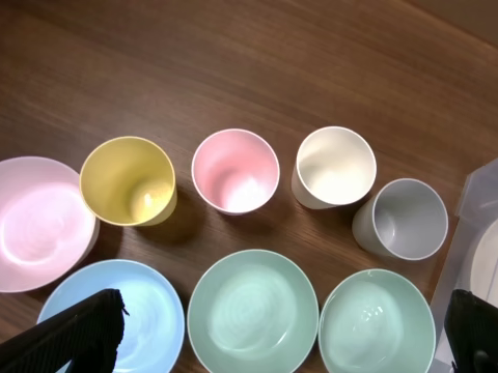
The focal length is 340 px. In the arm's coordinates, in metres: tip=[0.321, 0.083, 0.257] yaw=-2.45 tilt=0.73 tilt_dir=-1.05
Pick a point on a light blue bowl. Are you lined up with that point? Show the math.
Light blue bowl: pixel (151, 345)
Going straight down, the gripper lands at: (245, 285)
Error right in the image ≈ -0.088 m
Error up in the image ≈ -0.058 m
Image right, in the arm's axes = (cos(yaw), sin(yaw)) = (cos(-2.45), sin(-2.45)) = (-0.770, -0.638)
Image up, in the arm's axes = (-sin(yaw), cos(yaw)) = (0.638, -0.770)
Move = error right × image right + error up × image up = -0.088 × (-0.770, -0.638) + (-0.058) × (0.638, -0.770) = (0.031, 0.101) m
Goal = tip + move = (0.321, 0.083) + (0.031, 0.101) = (0.352, 0.184) m
Length of the move = √(0.031² + 0.101²) = 0.106 m
Lined up (within 0.02 m)? 0.106 ≥ 0.02, so no
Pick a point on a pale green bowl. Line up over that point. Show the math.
Pale green bowl: pixel (252, 311)
Going straight down, the gripper lands at: (245, 285)
Error right in the image ≈ 0.008 m
Error up in the image ≈ -0.026 m
Image right, in the arm's axes = (cos(yaw), sin(yaw)) = (cos(-2.45), sin(-2.45)) = (-0.770, -0.638)
Image up, in the arm's axes = (-sin(yaw), cos(yaw)) = (0.638, -0.770)
Move = error right × image right + error up × image up = 0.008 × (-0.770, -0.638) + (-0.026) × (0.638, -0.770) = (-0.023, 0.015) m
Goal = tip + move = (0.321, 0.083) + (-0.023, 0.015) = (0.298, 0.098) m
Length of the move = √((-0.023)² + 0.015²) = 0.027 m
Lined up before moving (within 0.02 m)? 0.027 ≥ 0.02, so no
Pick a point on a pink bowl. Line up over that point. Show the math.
Pink bowl: pixel (27, 227)
Going straight down, the gripper lands at: (245, 285)
Error right in the image ≈ -0.219 m
Error up in the image ≈ 0.053 m
Image right, in the arm's axes = (cos(yaw), sin(yaw)) = (cos(-2.45), sin(-2.45)) = (-0.770, -0.638)
Image up, in the arm's axes = (-sin(yaw), cos(yaw)) = (0.638, -0.770)
Move = error right × image right + error up × image up = -0.219 × (-0.770, -0.638) + 0.053 × (0.638, -0.770) = (0.202, 0.099) m
Goal = tip + move = (0.321, 0.083) + (0.202, 0.099) = (0.523, 0.182) m
Length of the move = √(0.202² + 0.099²) = 0.225 m
Lined up before moving (within 0.02 m)? 0.225 ≥ 0.02, so no
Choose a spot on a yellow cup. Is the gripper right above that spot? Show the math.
Yellow cup: pixel (128, 175)
Going straight down, the gripper lands at: (245, 285)
Error right in the image ≈ -0.124 m
Error up in the image ≈ 0.106 m
Image right, in the arm's axes = (cos(yaw), sin(yaw)) = (cos(-2.45), sin(-2.45)) = (-0.770, -0.638)
Image up, in the arm's axes = (-sin(yaw), cos(yaw)) = (0.638, -0.770)
Move = error right × image right + error up × image up = -0.124 × (-0.770, -0.638) + 0.106 × (0.638, -0.770) = (0.163, -0.003) m
Goal = tip + move = (0.321, 0.083) + (0.163, -0.003) = (0.484, 0.080) m
Length of the move = √(0.163² + (-0.003)²) = 0.163 m
Lined up (within 0.02 m)? 0.163 ≥ 0.02, so no
